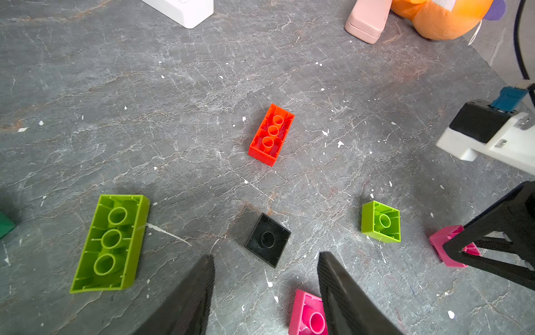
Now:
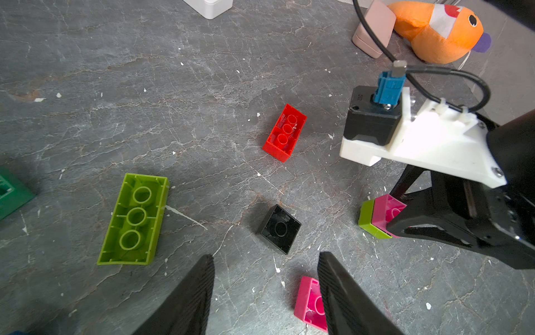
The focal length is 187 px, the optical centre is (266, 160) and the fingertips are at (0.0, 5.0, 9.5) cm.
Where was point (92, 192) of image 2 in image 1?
[73, 216]
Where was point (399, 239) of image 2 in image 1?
[410, 239]
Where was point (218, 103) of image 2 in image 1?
[201, 112]
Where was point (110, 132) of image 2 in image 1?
[90, 154]
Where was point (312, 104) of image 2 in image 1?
[303, 101]
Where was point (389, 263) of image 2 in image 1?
[399, 267]
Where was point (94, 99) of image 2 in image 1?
[75, 122]
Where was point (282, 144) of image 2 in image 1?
[268, 148]
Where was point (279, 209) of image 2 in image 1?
[265, 218]
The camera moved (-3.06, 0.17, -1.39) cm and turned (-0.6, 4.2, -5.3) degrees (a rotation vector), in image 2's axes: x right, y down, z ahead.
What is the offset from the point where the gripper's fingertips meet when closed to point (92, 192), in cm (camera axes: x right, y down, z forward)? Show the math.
Match in image 1: (73, 216)
Lens distortion: small
Corrected for the turn = (73, 216) rotated by (0.6, -4.2, 5.3) degrees = (38, 198)
Shift in x = 38 − 92 = -54 px
Pixels from centre = 38 − 266 = -228 px
Depth = (focal length × move right − pixels from centre × move ahead) / shift = (187 × (-3.06) − (-228) × (-1.39)) / (-54) = (-572.22 − 316.92) / (-54) = -889.14 / (-54) = 16.5 cm
Right of the camera = (x − centre x) × depth / focal length = (92 − 266) × 16.5 / 187 = -15.4 cm
Down from the camera = (y − centre y) × depth / focal length = (192 − 160) × 16.5 / 187 = 2.8 cm
Offset = (right, down, depth) − fingertips = (-15.4, 2.8, 16.5) − (0.0, 5.0, 9.5) = (-15.4, -2.2, 7.0) cm
Would closing now pinch that exact spot? no
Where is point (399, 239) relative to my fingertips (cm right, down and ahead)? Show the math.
Match in image 1: (410, 239)
Lens distortion: small
Corrected for the turn = (410, 239) rotated by (0.6, -4.2, 5.3) degrees = (382, 244)
Shift in x = 382 − 399 = -17 px
Pixels from centre = 382 − 266 = 116 px
Depth = (focal length × move right − pixels from centre × move ahead) / shift = (187 × (-3.06) − 116 × (-1.39)) / (-17) = (-572.22 − (-161.24)) / (-17) = -410.98 / (-17) = 24.2 cm
Right of the camera ≈ 17.1 cm
Down from the camera ≈ 9.6 cm
Offset = (right, down, depth) − fingertips = (17.1, 9.6, 24.2) − (0.0, 5.0, 9.5) = (17.1, 4.6, 14.7) cm
Would closing now pinch that exact spot? no
